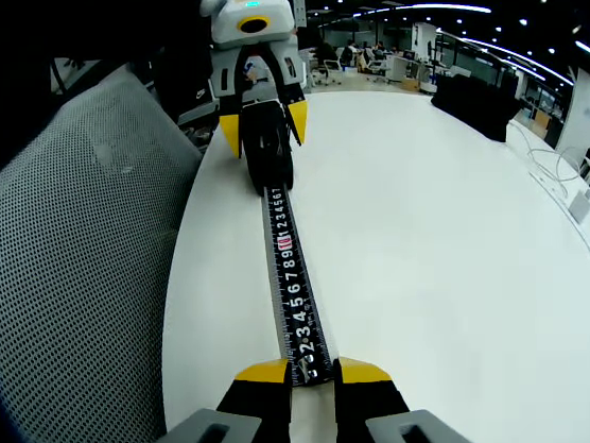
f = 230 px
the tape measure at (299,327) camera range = 12.9 centimetres
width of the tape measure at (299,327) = 2.6 centimetres
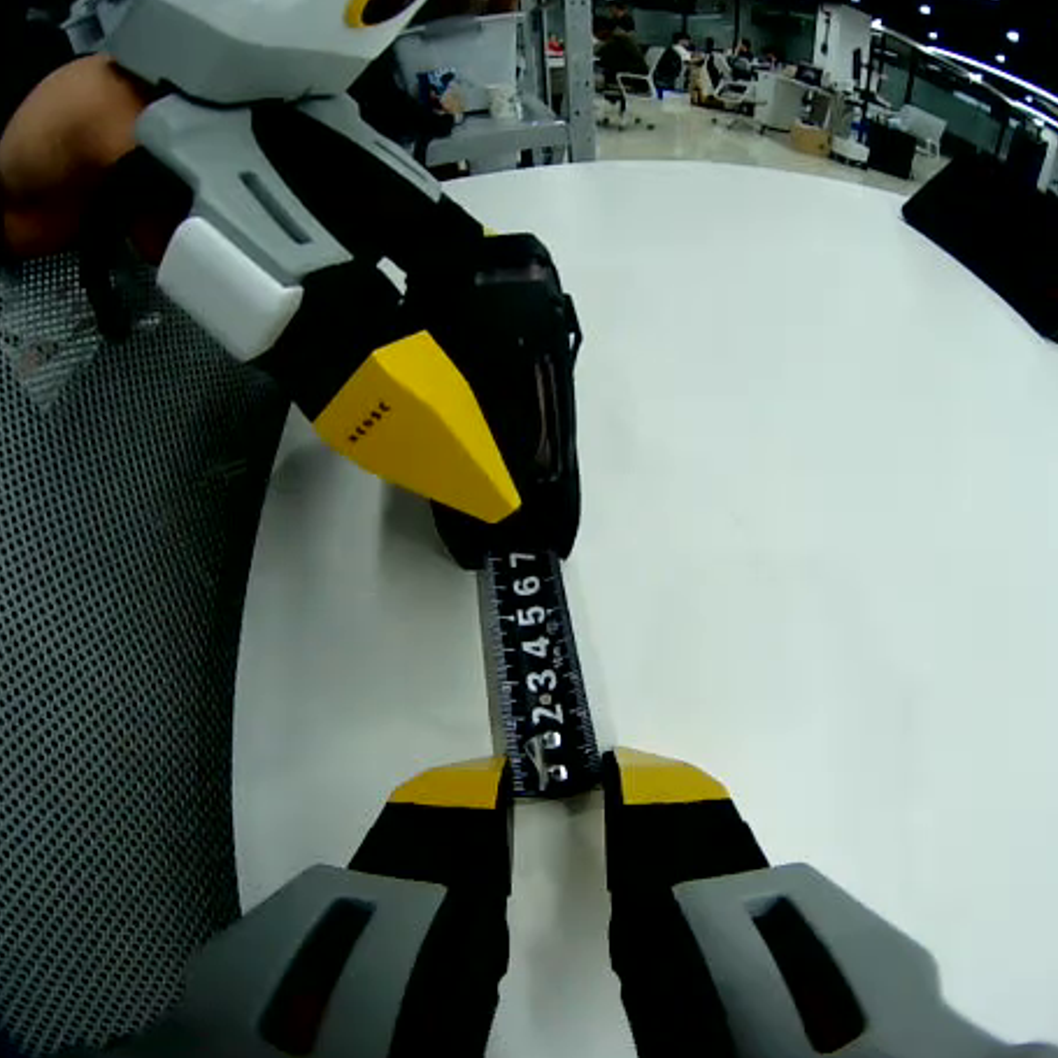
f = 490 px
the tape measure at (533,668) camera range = 12.7 centimetres
